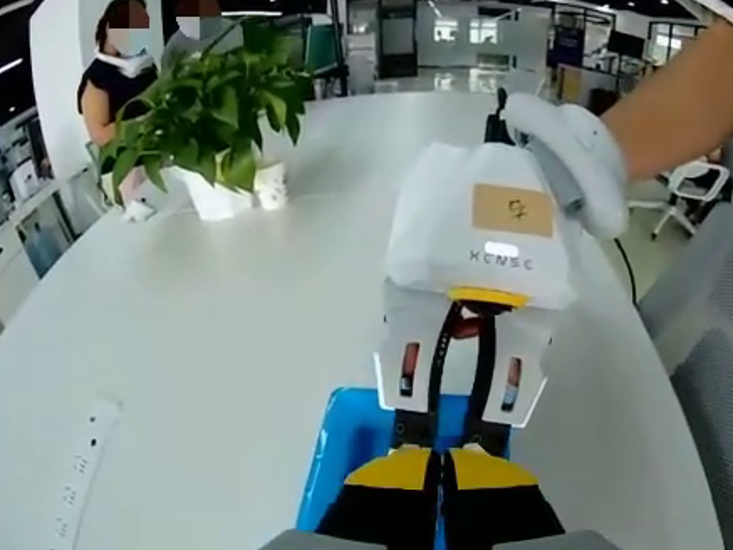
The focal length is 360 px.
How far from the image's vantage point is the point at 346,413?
242mm

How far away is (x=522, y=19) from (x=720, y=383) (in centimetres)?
597.9

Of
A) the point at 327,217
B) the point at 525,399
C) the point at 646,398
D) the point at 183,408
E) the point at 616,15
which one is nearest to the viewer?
the point at 525,399

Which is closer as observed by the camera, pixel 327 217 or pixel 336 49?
pixel 327 217

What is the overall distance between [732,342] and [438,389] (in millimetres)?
307

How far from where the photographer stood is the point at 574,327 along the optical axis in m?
0.308

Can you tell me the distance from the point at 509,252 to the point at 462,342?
0.782 feet

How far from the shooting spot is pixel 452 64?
4.771 meters

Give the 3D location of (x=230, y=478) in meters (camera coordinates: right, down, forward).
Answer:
(-0.119, 0.161, 0.239)

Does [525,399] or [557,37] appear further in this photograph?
[557,37]

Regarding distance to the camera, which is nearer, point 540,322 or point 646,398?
point 540,322

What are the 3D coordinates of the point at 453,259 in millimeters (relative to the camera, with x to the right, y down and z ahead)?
(26, -5, 103)

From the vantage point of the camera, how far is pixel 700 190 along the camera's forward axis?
1.254 m

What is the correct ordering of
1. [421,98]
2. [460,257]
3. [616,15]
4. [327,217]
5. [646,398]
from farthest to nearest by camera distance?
[616,15], [421,98], [327,217], [646,398], [460,257]

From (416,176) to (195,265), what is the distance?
46.6 cm

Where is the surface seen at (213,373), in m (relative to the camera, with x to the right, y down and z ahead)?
(-0.160, 0.096, 0.330)

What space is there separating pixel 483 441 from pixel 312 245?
0.384 m

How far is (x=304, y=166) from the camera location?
76.7 cm

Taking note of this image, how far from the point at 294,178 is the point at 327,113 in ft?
2.235

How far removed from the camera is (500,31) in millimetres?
4263

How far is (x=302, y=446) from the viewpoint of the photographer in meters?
0.258

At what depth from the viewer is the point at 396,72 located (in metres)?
5.019

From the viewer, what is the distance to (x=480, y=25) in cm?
431.9
